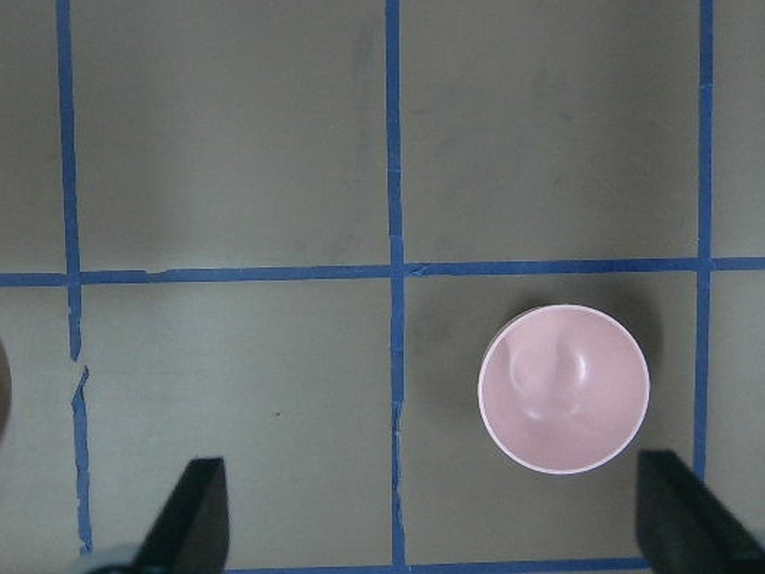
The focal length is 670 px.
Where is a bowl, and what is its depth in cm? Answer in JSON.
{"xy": [563, 381], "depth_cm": 51.7}
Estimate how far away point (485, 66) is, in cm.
50.1
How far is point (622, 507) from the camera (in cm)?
53.2
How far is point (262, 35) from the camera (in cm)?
49.6
